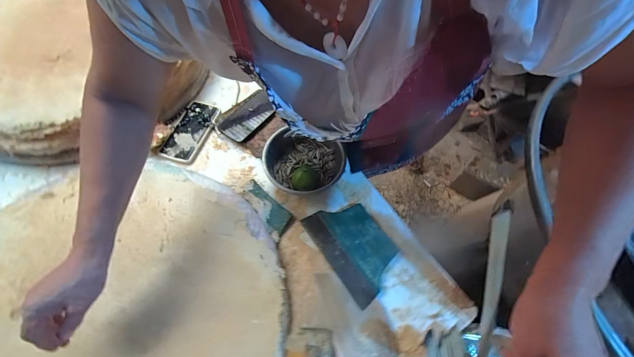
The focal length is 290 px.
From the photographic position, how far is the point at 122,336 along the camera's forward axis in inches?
18.46

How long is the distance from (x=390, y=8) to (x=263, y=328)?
486mm

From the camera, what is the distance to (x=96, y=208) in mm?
383

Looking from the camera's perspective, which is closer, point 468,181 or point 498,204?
point 498,204

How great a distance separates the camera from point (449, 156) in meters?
1.49

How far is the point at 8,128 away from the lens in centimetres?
54.5

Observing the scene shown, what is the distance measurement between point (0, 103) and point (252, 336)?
2.153 ft

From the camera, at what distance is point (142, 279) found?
0.52 m

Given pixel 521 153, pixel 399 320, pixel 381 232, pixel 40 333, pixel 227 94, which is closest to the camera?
pixel 40 333

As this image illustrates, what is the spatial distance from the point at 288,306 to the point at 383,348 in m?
0.17

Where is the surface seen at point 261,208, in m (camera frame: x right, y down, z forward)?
(-0.113, 0.060, 0.591)

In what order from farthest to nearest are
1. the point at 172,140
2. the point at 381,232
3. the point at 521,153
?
1. the point at 521,153
2. the point at 172,140
3. the point at 381,232

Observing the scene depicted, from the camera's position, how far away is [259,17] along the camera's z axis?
245 millimetres

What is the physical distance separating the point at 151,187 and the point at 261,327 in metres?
0.35

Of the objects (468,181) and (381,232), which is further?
(468,181)

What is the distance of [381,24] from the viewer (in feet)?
0.75

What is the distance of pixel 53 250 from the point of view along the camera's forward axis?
0.53 metres

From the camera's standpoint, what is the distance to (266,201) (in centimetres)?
59.9

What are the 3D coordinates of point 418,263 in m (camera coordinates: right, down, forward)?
(0.192, 0.161, 0.552)

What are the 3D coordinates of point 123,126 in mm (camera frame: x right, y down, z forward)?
(-263, -71, 395)

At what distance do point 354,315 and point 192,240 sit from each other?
1.066ft
